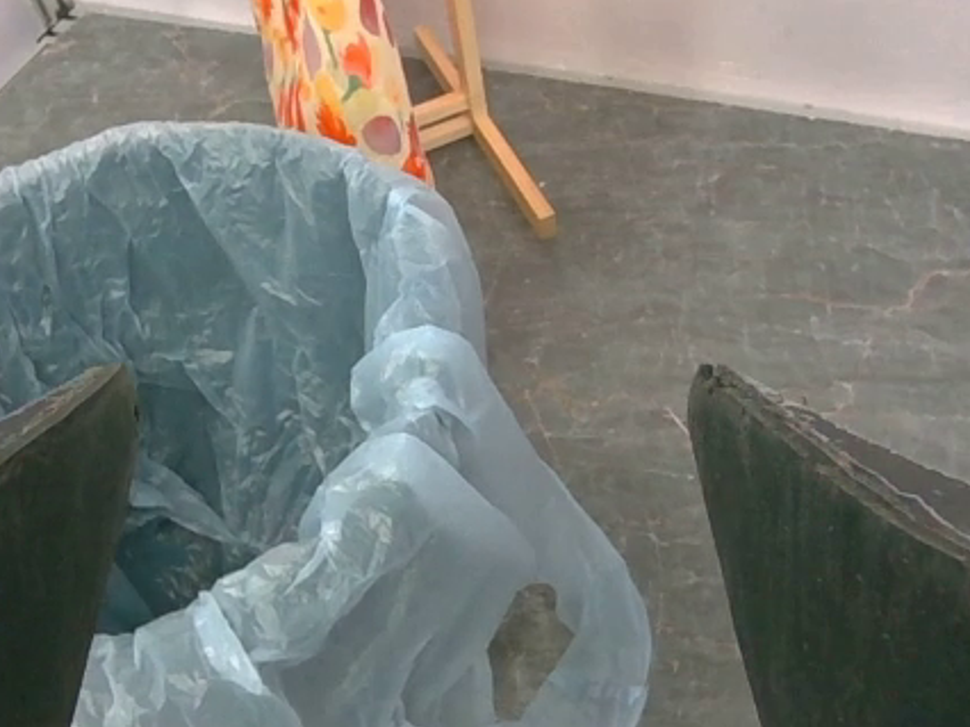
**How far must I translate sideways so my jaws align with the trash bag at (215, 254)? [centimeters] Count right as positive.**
-9.2

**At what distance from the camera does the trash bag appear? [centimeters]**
44.6

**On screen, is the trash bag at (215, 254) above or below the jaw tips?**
above

